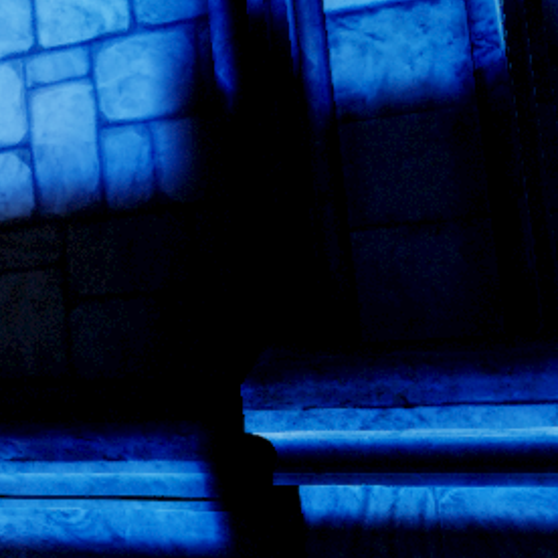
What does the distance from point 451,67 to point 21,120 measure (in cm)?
159

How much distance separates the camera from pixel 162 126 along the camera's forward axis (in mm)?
2395

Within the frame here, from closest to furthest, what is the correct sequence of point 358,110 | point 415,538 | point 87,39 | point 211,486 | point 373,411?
point 373,411
point 415,538
point 358,110
point 211,486
point 87,39

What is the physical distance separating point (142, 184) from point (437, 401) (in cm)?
131

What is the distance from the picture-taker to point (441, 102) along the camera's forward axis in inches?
77.4

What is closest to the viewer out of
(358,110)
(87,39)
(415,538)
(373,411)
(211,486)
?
(373,411)

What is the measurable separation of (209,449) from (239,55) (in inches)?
53.3

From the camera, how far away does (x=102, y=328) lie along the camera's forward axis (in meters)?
2.46

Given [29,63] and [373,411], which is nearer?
[373,411]

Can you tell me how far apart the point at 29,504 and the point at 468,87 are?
1.97 meters

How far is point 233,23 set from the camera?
89.4 inches

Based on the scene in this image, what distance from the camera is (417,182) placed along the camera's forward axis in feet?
6.52

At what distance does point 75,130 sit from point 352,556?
68.1 inches

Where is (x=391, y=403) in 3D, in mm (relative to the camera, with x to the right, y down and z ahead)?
(251, 295, 1708)

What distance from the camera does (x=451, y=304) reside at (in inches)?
79.0

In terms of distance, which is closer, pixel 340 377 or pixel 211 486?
pixel 340 377

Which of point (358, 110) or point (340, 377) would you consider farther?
point (358, 110)

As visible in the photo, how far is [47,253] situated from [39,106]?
0.60m

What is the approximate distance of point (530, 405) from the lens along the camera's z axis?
1.69m

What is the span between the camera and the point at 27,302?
248 cm

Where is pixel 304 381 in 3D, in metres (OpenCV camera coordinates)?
(0.05, 0.25, 1.72)

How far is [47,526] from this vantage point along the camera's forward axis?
2340 mm

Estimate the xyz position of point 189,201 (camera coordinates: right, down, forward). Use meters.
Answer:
(-0.35, -0.30, 2.41)
